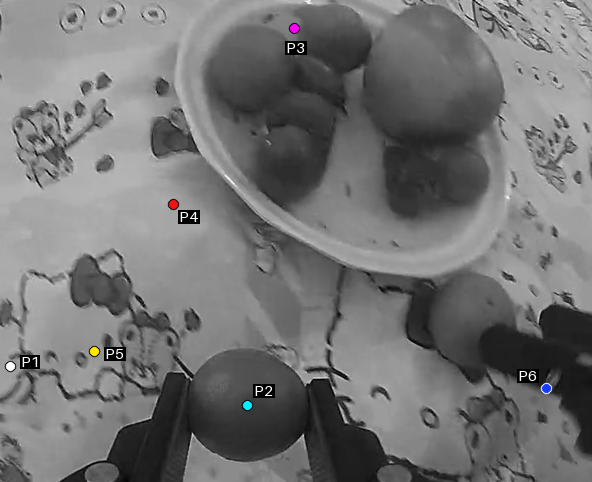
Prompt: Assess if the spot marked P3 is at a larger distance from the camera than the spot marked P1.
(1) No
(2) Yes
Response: 2

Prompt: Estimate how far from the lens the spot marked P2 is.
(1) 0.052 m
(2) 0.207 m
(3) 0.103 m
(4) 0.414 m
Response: 3

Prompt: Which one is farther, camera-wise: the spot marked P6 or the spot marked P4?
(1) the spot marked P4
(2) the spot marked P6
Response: 1

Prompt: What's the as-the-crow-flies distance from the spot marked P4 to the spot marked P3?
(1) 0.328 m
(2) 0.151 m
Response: 2

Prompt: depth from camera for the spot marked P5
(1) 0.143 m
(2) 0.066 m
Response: 1

